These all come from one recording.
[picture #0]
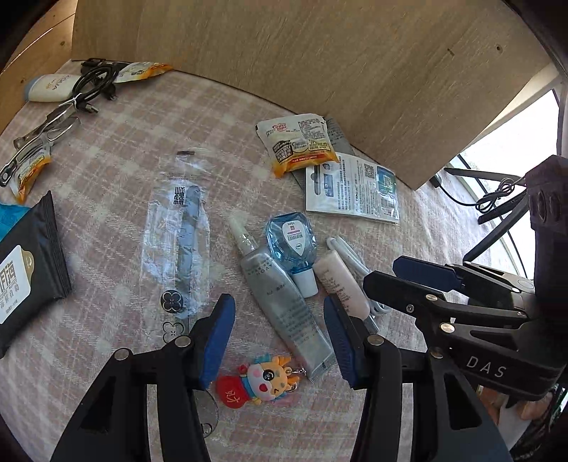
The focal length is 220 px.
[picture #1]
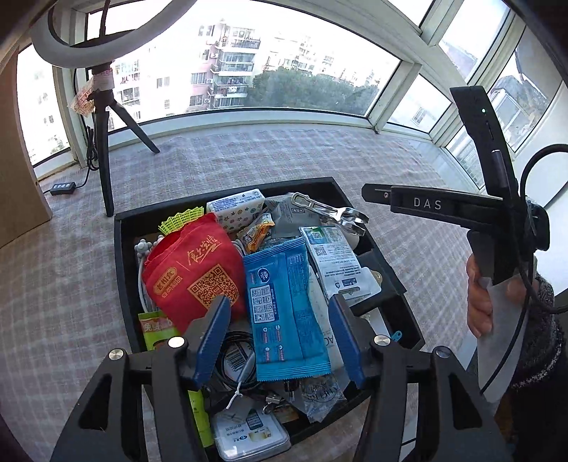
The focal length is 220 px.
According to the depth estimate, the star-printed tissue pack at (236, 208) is 264 mm from the camera.
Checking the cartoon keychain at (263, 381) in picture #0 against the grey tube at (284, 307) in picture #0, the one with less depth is the cartoon keychain.
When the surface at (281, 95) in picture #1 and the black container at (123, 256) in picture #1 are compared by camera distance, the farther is the surface at (281, 95) in picture #1.
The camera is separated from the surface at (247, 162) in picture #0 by 157 mm.
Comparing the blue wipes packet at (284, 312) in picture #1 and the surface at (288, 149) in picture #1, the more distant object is the surface at (288, 149) in picture #1.
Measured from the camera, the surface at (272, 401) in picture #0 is 116 mm away.
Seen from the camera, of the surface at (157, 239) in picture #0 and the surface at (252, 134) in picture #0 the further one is the surface at (252, 134) in picture #0.
